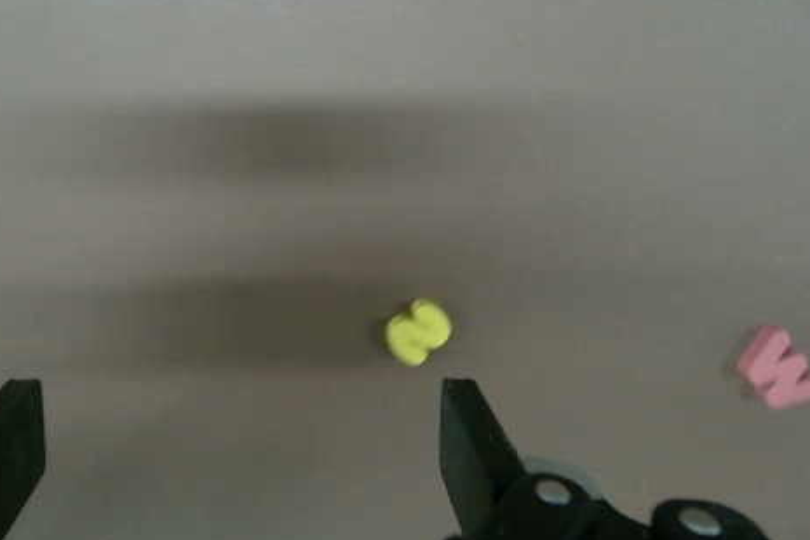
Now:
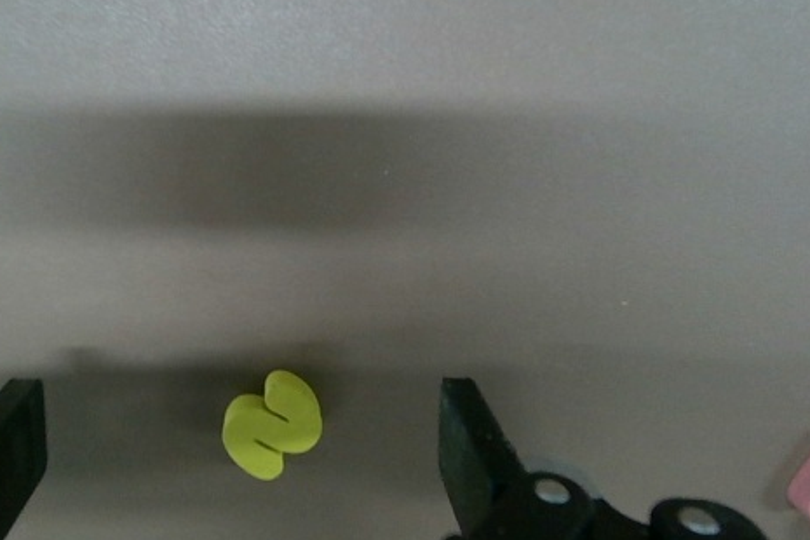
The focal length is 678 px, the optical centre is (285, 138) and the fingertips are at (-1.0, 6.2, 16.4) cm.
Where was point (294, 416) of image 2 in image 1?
[431, 326]
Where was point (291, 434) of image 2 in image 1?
[429, 337]
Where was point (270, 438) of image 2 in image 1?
[417, 339]
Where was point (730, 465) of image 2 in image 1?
[699, 352]
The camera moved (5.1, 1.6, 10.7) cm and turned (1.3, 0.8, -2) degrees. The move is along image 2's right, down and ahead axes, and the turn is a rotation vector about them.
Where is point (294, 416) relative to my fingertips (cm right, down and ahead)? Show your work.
Match in image 1: (431, 326)
Lens distortion: small
With the camera's turn undone = (431, 326) rotated by (-1.3, -0.8, 2) degrees = (415, 347)
Disparity in x = 415 − 294 = 121 px
Pixels from centre = 415 − 285 = 130 px
Depth = (focal length × move right − pixels from centre × move ahead) ÷ disparity = (678 × 5.1 − 130 × 10.7) ÷ 121 = (3457.8 − 1391) ÷ 121 = 2066.8 ÷ 121 = 17.1 cm
Right of the camera = (x − centre x) × depth ÷ focal length = (294 − 285) × 17.1 ÷ 678 = 0.2 cm
Down from the camera = (y − centre y) × depth ÷ focal length = (416 − 138) × 17.1 ÷ 678 = 7.0 cm
From the fingertips = (right, down, depth) − fingertips = (0.2, 7.0, 17.1) − (-1.0, 6.2, 16.4) = (1.2, 0.8, 0.7) cm
Between the fingers? maybe
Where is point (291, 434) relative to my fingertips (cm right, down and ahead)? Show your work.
Match in image 1: (429, 337)
Lens distortion: small
With the camera's turn undone = (429, 337) rotated by (-1.3, -0.8, 2) degrees = (413, 358)
Disparity in x = 413 − 291 = 122 px
Pixels from centre = 413 − 285 = 128 px
Depth = (focal length × move right − pixels from centre × move ahead) ÷ disparity = (678 × 5.1 − 128 × 10.7) ÷ 122 = (3457.8 − 1369.6) ÷ 122 = 2088.2 ÷ 122 = 17.1 cm
Right of the camera = (x − centre x) × depth ÷ focal length = (291 − 285) × 17.1 ÷ 678 = 0.2 cm
Down from the camera = (y − centre y) × depth ÷ focal length = (434 − 138) × 17.1 ÷ 678 = 7.5 cm
From the fingertips = (right, down, depth) − fingertips = (0.2, 7.5, 17.1) − (-1.0, 6.2, 16.4) = (1.2, 1.3, 0.7) cm
Between the fingers? maybe
